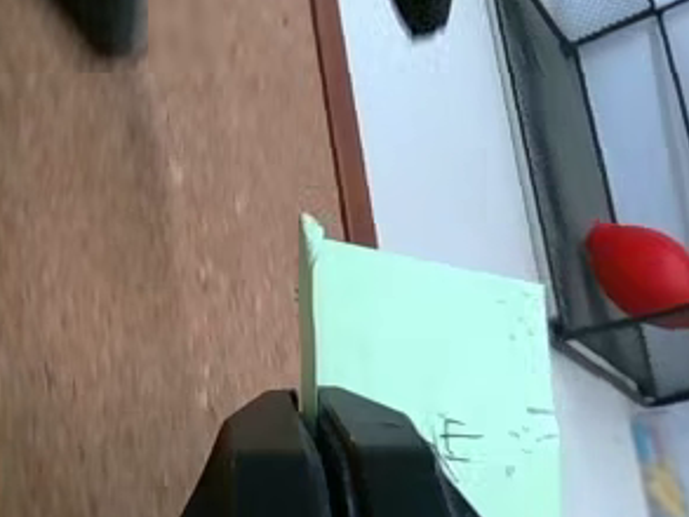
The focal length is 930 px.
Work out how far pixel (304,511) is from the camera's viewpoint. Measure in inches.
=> 2.7 inches.
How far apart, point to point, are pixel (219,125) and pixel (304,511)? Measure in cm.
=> 17.7 centimeters.
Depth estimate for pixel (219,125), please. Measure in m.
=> 0.236 meters.
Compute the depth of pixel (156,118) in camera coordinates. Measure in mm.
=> 210 millimeters.
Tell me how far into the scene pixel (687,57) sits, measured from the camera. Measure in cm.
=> 68.5 centimeters.
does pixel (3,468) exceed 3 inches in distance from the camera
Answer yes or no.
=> Yes.
